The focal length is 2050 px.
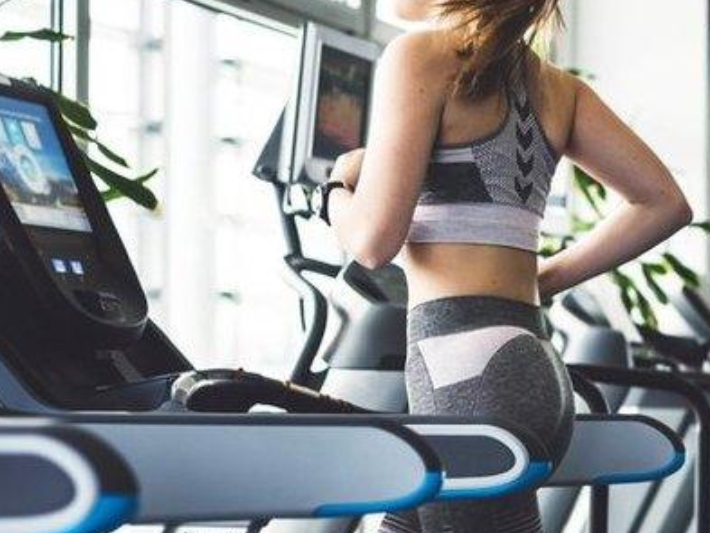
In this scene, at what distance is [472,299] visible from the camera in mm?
2159

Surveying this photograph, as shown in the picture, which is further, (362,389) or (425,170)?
(362,389)

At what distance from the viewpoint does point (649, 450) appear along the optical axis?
92.2 inches

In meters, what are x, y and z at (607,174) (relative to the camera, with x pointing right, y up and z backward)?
(0.29, 0.11, -2.37)

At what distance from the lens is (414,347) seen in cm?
219

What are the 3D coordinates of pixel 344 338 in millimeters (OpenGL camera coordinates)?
(-14, -98, -2786)

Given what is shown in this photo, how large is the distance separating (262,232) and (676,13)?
7.24 ft

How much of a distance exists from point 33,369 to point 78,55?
231 centimetres

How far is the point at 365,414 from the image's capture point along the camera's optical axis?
1441 mm

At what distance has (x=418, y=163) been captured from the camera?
82.6 inches

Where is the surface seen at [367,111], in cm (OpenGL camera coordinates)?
(2, 22, -296)

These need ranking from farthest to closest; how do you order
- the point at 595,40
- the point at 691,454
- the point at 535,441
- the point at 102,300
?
the point at 595,40 → the point at 691,454 → the point at 102,300 → the point at 535,441

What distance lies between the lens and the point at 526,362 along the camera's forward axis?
2.13m

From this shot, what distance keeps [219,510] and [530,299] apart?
39.1 inches

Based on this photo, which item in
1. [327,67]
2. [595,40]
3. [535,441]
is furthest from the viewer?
[595,40]

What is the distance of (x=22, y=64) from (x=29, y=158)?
193 cm

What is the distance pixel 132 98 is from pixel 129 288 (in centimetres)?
255

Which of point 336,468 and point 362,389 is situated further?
point 362,389

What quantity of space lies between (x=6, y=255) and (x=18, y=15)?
220 cm

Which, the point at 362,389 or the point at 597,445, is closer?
the point at 597,445

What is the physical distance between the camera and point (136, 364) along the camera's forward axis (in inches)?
81.0

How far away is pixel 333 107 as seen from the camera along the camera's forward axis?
2.86m

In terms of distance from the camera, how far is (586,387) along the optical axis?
281 cm
